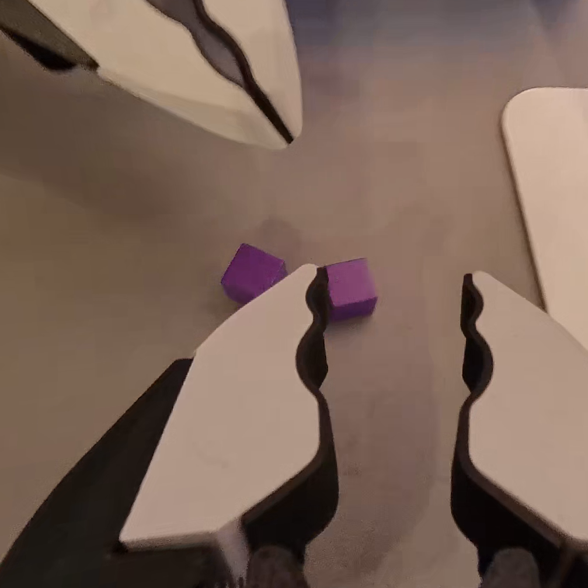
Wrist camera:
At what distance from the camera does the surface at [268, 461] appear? about 7.5 cm
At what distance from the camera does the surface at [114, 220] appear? about 24.3 cm
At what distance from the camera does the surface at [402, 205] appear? about 23.8 cm
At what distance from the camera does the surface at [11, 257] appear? about 23.8 cm
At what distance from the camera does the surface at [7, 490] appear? about 20.3 cm
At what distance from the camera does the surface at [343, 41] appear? about 27.9 cm
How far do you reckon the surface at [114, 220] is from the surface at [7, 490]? about 11.8 cm
